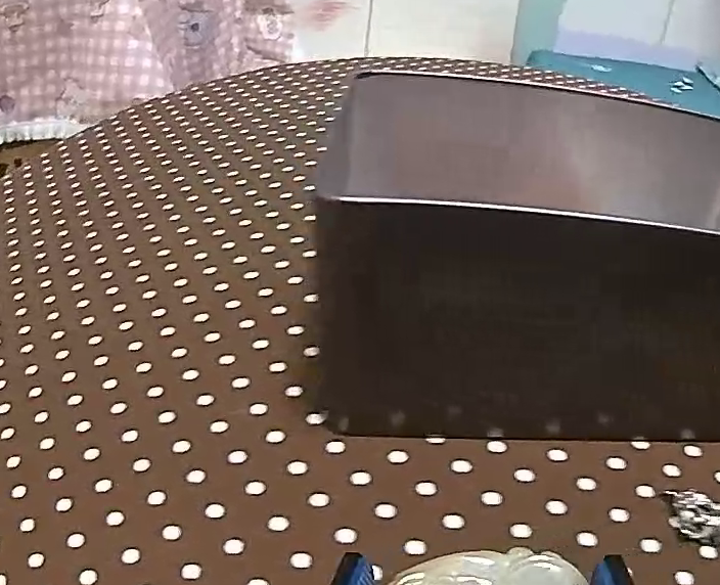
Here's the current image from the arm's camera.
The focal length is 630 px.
what is distance of the surface at (466, 443) to the camera
Answer in inches. Roughly is fine.
Answer: ~6 inches
How much distance separates the camera from the surface at (378, 378), in inches? Roughly is fine.
Answer: ~6 inches
The surface at (513, 458) — depth, in inches? Roughly is fine.
Answer: ~6 inches
